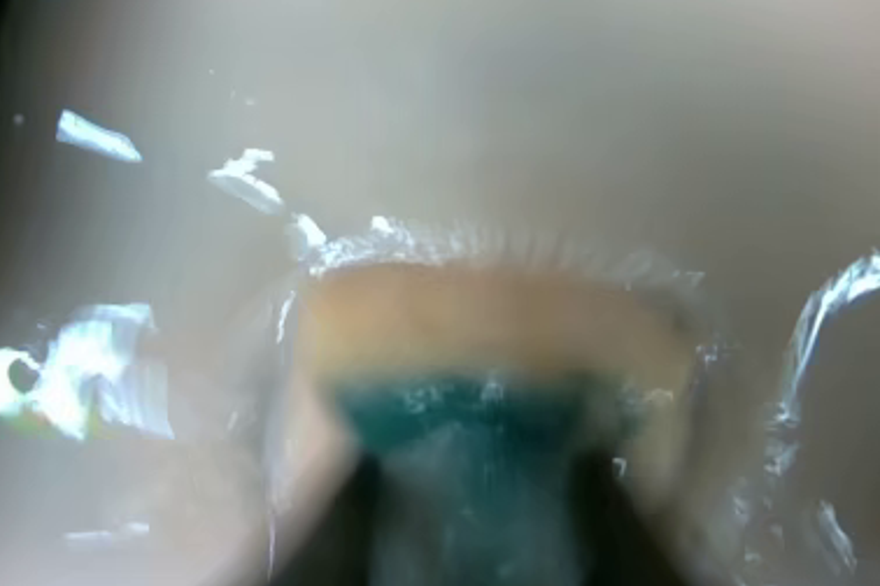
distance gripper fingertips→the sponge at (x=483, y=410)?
0.6 cm
